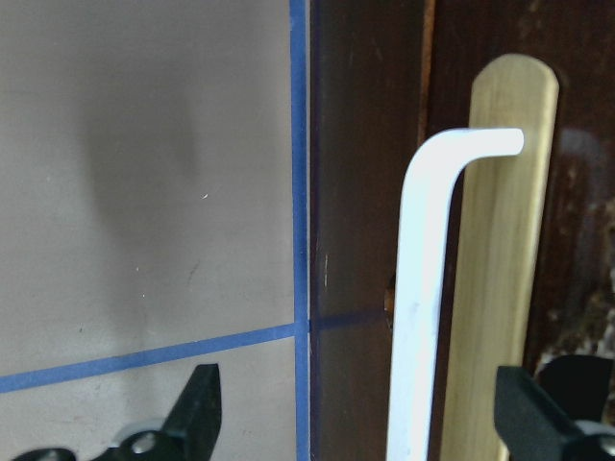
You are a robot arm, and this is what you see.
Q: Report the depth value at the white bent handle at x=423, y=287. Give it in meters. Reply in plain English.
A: From the lens, the white bent handle at x=423, y=287 is about 0.129 m away.
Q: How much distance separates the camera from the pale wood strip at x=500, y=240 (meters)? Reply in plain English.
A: The estimated depth of the pale wood strip at x=500, y=240 from the camera is 0.134 m.
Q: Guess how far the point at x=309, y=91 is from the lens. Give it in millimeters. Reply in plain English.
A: The range from the camera to the point at x=309, y=91 is 265 mm.
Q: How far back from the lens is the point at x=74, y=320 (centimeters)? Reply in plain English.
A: The range from the camera to the point at x=74, y=320 is 25.7 cm.
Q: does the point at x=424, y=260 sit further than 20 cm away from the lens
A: No.
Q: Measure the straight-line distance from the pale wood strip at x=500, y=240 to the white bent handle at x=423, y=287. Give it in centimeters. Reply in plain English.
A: The white bent handle at x=423, y=287 lies at a distance from the pale wood strip at x=500, y=240 of about 2.8 cm.
